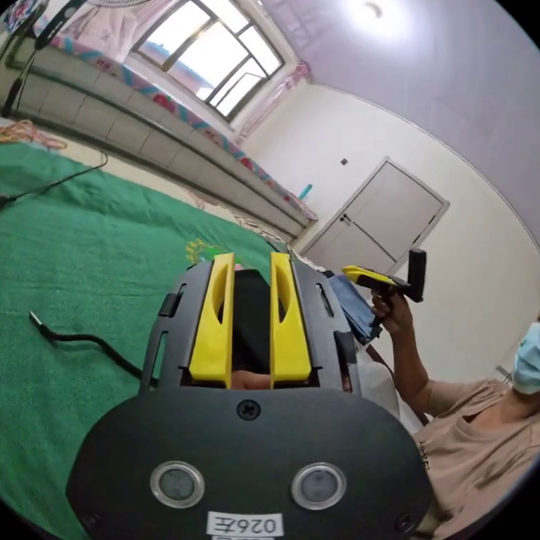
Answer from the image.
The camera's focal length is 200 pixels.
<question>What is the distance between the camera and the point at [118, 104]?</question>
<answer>0.581 m</answer>
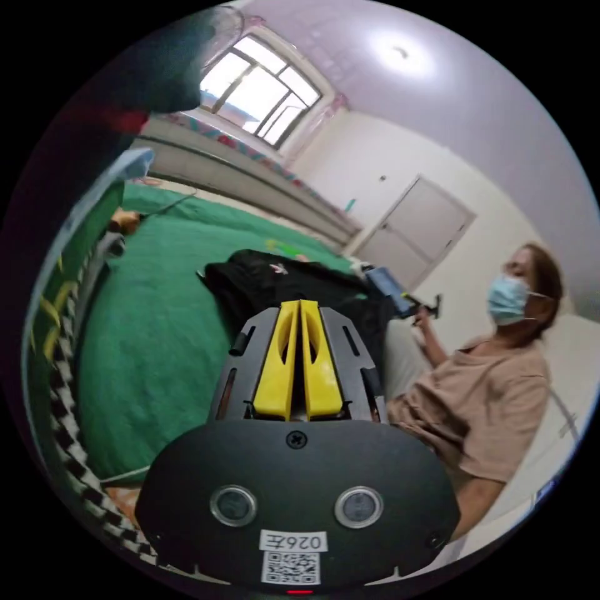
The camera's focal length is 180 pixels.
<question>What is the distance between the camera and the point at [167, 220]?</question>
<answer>0.368 m</answer>
